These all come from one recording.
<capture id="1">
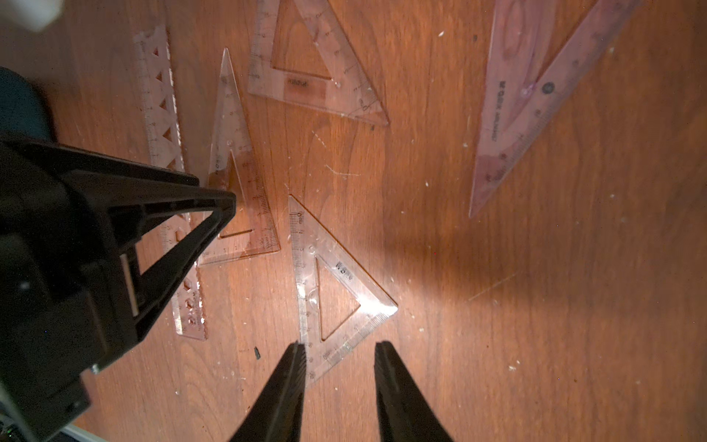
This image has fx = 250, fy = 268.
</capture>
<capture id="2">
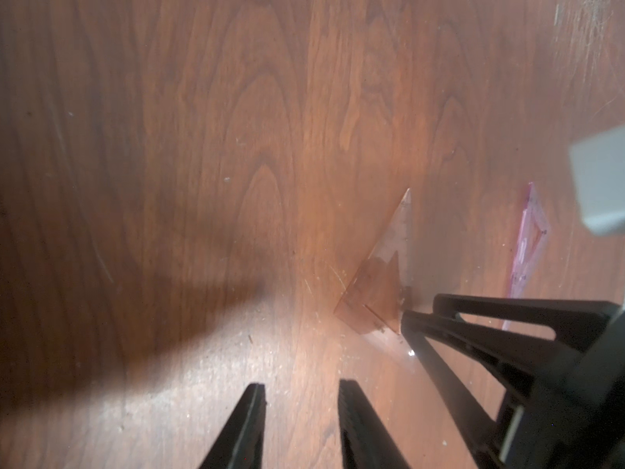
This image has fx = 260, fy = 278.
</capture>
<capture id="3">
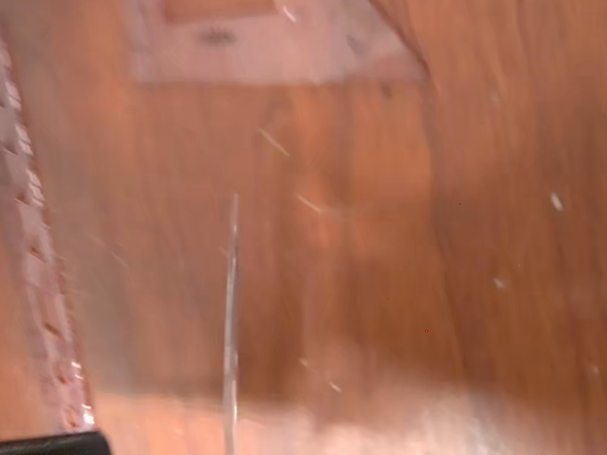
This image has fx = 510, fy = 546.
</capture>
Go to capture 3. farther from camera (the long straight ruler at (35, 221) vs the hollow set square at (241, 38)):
the long straight ruler
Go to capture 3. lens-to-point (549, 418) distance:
4 inches
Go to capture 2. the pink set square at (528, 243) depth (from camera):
10 inches
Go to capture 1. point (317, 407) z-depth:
7 inches
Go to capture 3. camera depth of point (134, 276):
6 inches
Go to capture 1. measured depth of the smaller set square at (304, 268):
6 inches
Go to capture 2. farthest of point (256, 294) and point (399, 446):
point (399, 446)
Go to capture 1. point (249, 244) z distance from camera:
6 inches
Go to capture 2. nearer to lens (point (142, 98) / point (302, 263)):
point (142, 98)
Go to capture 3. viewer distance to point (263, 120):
5 inches
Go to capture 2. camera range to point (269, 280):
5 inches
